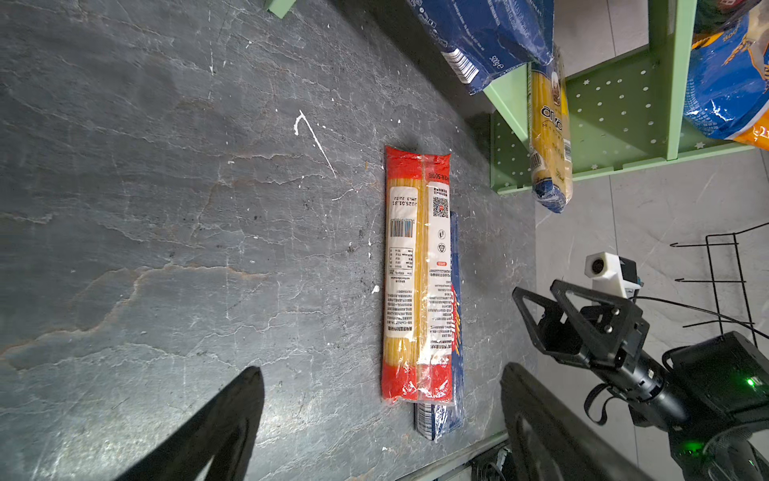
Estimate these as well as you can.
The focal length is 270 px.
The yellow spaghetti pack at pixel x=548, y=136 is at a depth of 14.4 in.
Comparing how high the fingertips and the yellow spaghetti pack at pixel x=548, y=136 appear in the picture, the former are lower.
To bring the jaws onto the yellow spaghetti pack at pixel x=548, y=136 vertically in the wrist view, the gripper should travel 1.1 in up.
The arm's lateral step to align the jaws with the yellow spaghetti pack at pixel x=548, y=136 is 9.1 in to the right.
